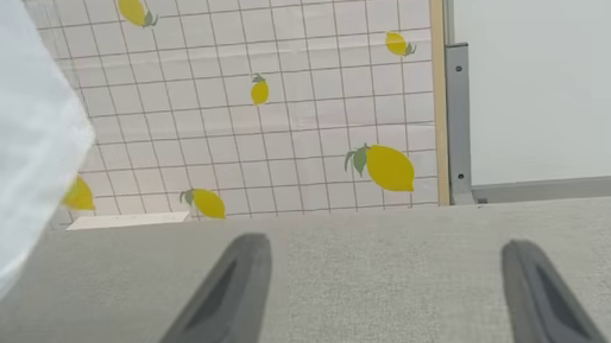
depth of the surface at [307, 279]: 0.408 m
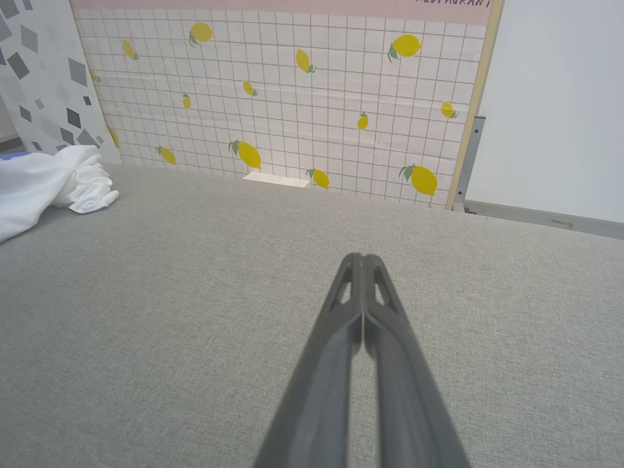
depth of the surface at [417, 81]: 0.820 m
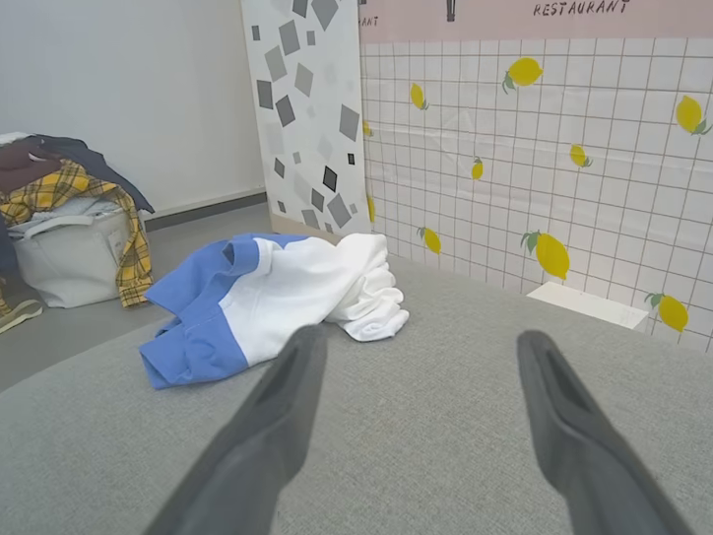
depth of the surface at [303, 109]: 1.460 m
